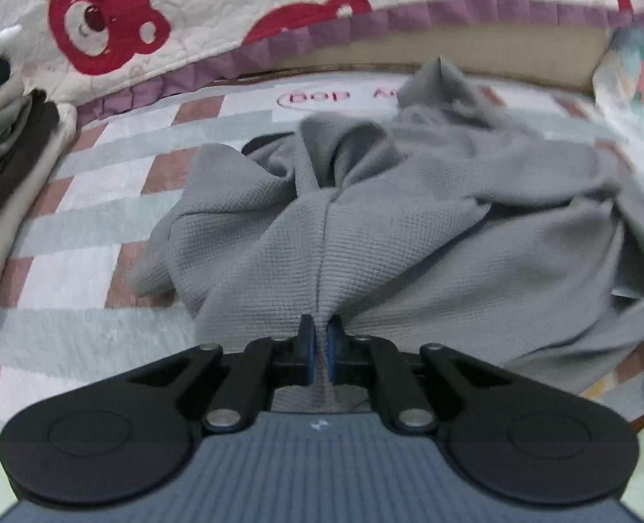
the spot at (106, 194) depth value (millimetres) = 312
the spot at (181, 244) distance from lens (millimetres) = 187
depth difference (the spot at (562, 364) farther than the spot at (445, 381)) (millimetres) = 87
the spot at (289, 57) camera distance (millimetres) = 425
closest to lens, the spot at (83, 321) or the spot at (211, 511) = spot at (211, 511)
